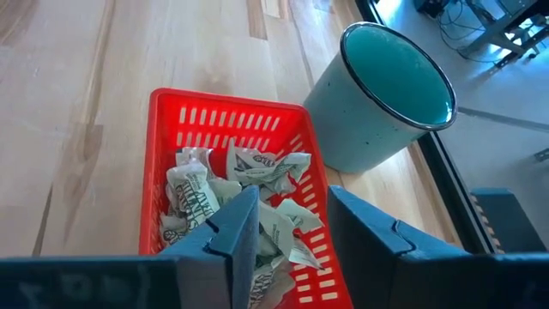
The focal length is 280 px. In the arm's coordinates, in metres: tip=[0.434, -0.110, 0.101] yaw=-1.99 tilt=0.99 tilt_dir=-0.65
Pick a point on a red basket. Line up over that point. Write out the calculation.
Red basket: at (195, 118)
Spot straight below the gripper: (236, 262)
Error right in the picture ≈ -0.047 m
Error up in the picture ≈ 0.085 m
Picture right, in the arm's axes = (cos(yaw), sin(yaw)) = (cos(-1.99), sin(-1.99)) = (-0.407, -0.913)
Picture up, in the arm's axes = (-sin(yaw), cos(yaw)) = (0.913, -0.407)
Move = error right · picture right + error up · picture up = -0.047 · (-0.407, -0.913) + 0.085 · (0.913, -0.407) = (0.097, 0.008) m
Target = tip + move = (0.434, -0.110) + (0.097, 0.008) = (0.531, -0.102) m
Length of the move = √(0.097² + 0.008²) = 0.097 m
Lined up already (within 0.02 m)? 0.097 ≥ 0.02, so no
